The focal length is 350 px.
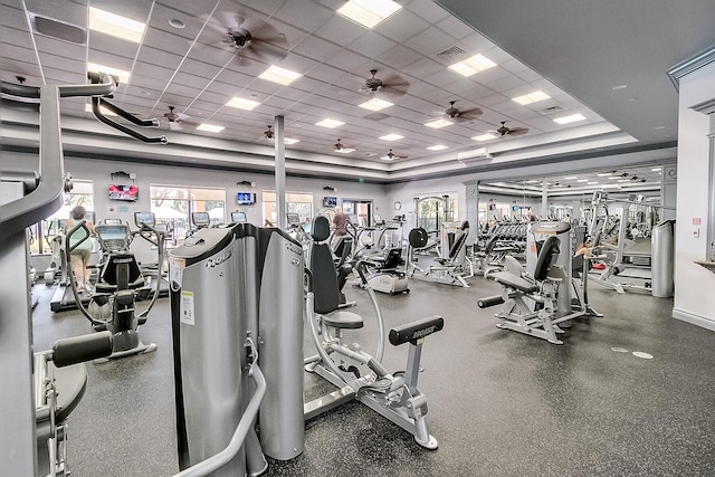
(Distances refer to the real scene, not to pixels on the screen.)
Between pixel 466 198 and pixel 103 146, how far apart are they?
10537 millimetres

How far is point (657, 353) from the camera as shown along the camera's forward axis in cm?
336

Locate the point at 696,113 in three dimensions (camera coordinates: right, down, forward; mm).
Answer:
(4149, -1531, 4242)

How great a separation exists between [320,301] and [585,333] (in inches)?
131

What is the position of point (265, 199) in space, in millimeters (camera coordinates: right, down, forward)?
(-3055, -1296, 11492)

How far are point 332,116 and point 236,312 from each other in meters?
6.42

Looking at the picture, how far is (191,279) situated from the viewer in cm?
146

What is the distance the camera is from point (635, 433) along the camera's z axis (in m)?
2.10

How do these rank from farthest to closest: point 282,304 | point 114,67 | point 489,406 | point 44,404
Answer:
point 114,67, point 489,406, point 282,304, point 44,404

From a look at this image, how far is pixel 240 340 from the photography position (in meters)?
1.64

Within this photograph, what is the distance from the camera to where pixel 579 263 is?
186 inches

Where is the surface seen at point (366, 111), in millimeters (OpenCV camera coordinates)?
(190, -2550, 6941)

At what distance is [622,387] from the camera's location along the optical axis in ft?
8.82

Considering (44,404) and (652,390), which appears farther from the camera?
(652,390)

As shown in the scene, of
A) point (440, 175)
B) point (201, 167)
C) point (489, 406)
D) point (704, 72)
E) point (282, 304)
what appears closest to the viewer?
point (282, 304)

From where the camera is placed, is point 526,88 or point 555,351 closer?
point 555,351

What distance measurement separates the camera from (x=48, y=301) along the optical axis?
5688 millimetres

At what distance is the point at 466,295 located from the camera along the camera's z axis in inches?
243

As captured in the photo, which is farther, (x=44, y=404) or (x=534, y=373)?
(x=534, y=373)

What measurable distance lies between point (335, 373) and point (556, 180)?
14.8 metres

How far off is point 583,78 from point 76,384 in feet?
18.5

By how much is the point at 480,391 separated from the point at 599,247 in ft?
18.4

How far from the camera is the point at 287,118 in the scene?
7406 millimetres
